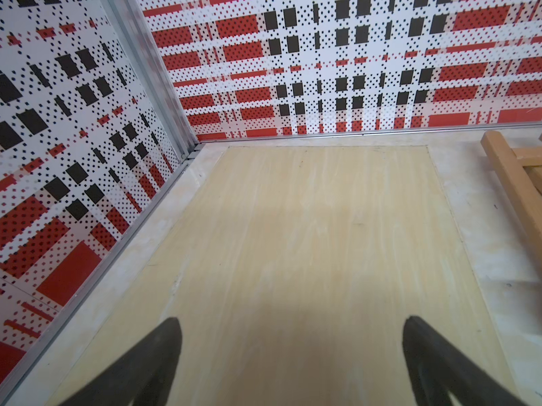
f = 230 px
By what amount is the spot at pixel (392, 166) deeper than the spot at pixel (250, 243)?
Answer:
roughly 1.5 inches
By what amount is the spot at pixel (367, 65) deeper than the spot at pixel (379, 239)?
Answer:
roughly 6.1 inches
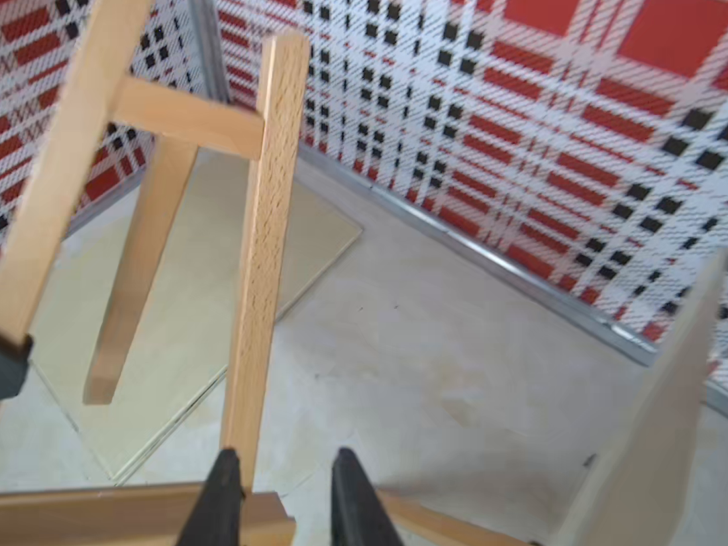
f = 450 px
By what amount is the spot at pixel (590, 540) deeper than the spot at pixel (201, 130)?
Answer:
roughly 2.6 inches
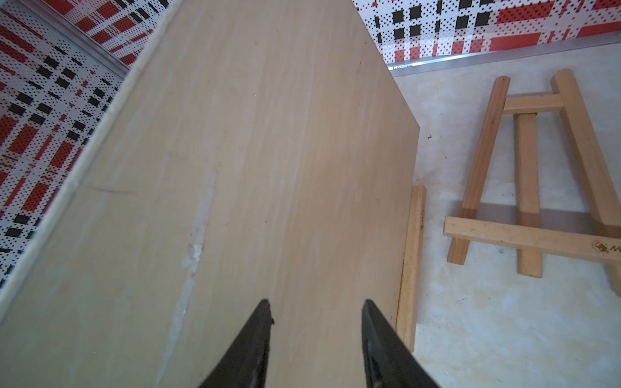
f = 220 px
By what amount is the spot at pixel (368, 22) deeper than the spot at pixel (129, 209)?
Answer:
roughly 14.0 inches
